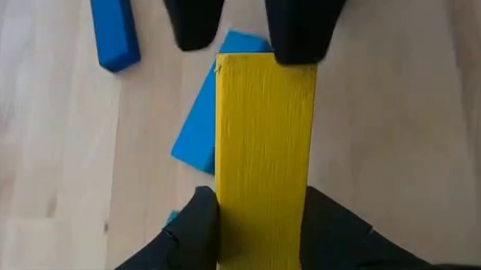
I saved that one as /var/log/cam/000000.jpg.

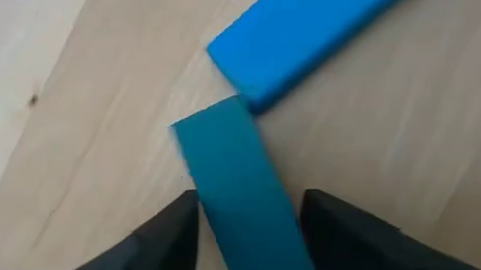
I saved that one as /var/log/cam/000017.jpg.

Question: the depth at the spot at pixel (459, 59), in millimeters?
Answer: 99 millimetres

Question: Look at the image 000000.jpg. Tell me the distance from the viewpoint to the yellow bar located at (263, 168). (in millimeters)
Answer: 91 millimetres

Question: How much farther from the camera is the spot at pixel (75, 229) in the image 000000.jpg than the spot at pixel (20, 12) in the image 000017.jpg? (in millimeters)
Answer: 92 millimetres

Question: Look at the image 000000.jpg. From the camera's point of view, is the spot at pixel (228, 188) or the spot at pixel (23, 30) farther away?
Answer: the spot at pixel (23, 30)

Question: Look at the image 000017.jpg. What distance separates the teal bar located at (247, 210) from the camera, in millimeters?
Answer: 93 millimetres

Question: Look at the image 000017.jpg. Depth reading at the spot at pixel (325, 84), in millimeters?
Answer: 103 millimetres

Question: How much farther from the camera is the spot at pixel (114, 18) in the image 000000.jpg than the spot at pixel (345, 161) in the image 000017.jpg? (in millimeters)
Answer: 123 millimetres

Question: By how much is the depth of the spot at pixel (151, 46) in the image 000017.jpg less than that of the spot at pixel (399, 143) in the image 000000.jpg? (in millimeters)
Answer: 49 millimetres

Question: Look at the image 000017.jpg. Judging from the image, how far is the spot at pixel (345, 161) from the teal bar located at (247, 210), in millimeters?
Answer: 32 millimetres

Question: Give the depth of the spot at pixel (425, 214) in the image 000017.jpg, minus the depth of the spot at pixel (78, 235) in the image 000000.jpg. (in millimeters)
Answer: -108 millimetres

